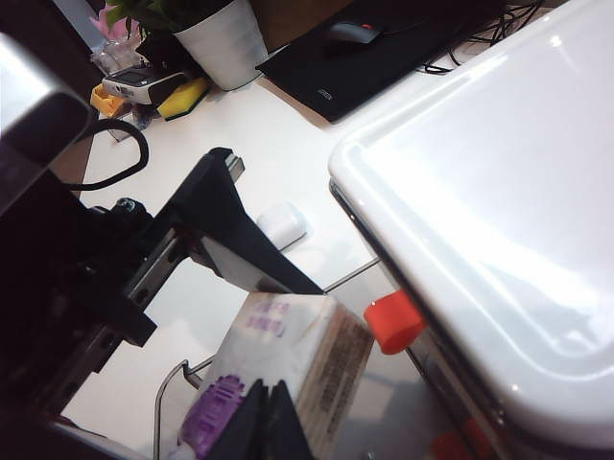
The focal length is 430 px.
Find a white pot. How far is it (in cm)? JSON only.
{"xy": [224, 42], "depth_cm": 81.0}
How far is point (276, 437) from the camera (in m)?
0.080
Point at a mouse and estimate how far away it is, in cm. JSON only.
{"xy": [346, 35], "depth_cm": 64.8}
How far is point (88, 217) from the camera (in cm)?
17.1
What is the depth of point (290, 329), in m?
0.141
